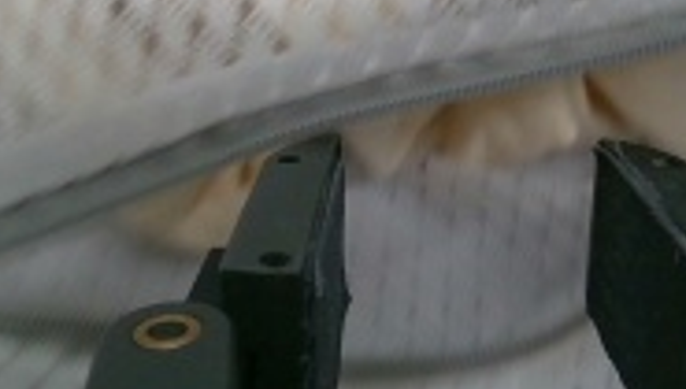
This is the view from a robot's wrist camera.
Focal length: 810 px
how far is the point at (x=413, y=224) from the point at (x=98, y=261) in real life
Tell me briefly. Somewhere around 4.9 centimetres.
Depth reading at the point at (x=12, y=27)? Tell me briefly. Depth: 12.5 centimetres.
Give an estimate of the distance between the point at (x=361, y=168) and the point at (x=372, y=309). Tell me briefly. 2.2 centimetres
Estimate how far from the lens the point at (x=131, y=168) is. Answer in a sentence. The camera is 10.9 centimetres from the point at (x=131, y=168).
Which is closer to the camera if you compare the point at (x=361, y=168) and the point at (x=665, y=387)? Tell me briefly. Closer: the point at (x=665, y=387)
Tell me the distance from the camera to the point at (x=372, y=309). Tell me briefly. Somewhere near 12.5 centimetres.
